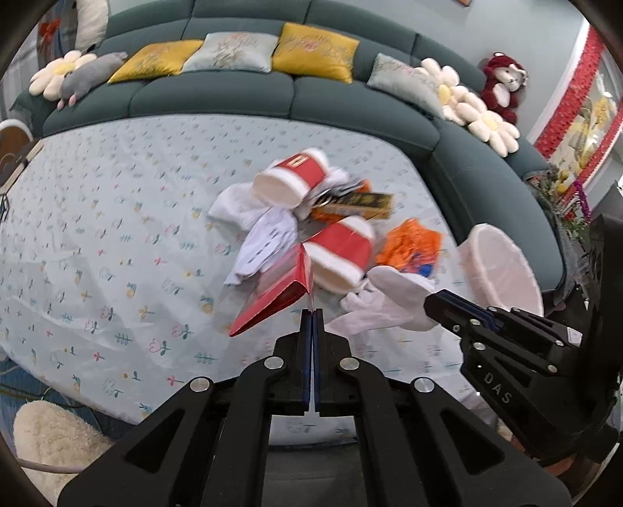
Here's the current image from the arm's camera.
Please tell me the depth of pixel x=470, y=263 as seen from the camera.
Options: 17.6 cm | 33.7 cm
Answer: 33.7 cm
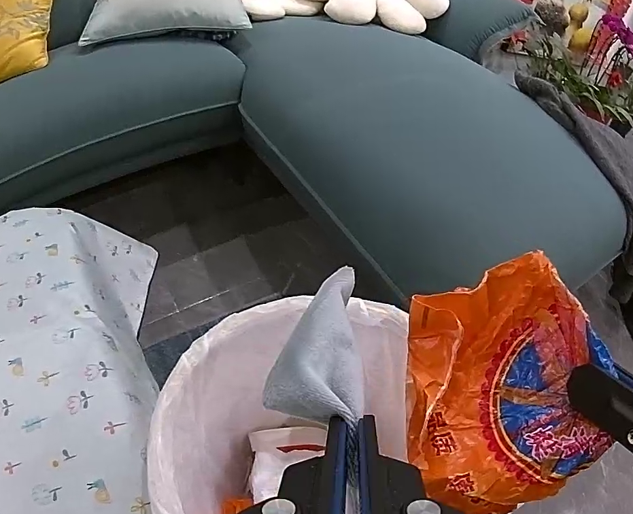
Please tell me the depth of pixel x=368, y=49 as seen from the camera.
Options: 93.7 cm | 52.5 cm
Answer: 93.7 cm
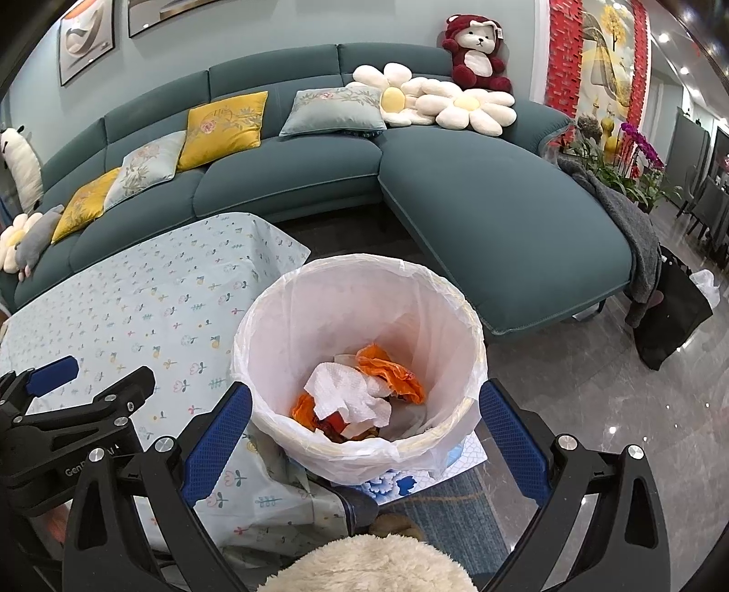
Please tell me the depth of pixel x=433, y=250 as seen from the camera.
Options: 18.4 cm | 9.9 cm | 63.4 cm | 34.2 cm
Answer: 63.4 cm
